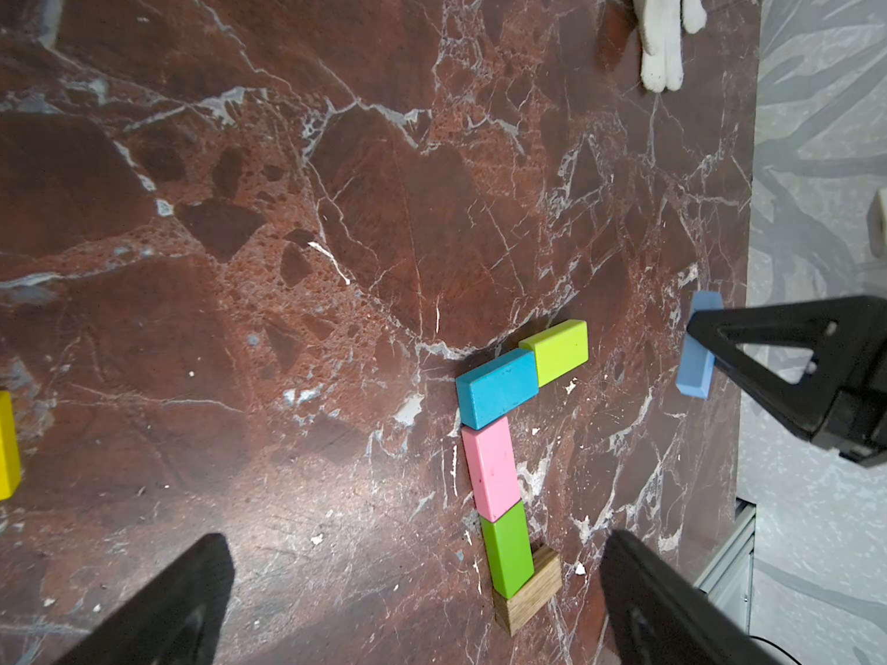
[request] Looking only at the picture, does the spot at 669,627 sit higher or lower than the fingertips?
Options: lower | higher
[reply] lower
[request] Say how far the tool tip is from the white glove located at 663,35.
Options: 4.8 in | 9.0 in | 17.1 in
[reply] 17.1 in
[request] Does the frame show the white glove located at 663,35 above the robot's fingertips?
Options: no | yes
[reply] yes
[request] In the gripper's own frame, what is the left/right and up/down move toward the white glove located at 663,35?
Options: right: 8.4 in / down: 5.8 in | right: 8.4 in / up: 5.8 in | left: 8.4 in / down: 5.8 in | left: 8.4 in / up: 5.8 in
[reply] right: 8.4 in / up: 5.8 in
